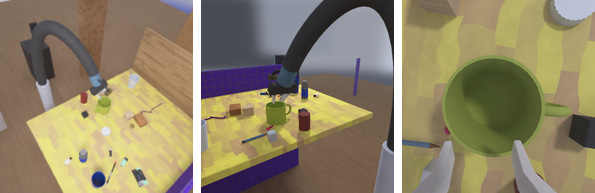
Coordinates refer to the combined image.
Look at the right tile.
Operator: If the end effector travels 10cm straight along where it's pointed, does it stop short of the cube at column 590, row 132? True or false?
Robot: False
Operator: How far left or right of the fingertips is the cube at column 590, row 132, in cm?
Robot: 12.9cm right
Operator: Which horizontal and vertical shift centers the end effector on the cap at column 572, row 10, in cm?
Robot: 11.6cm right, 9.3cm up
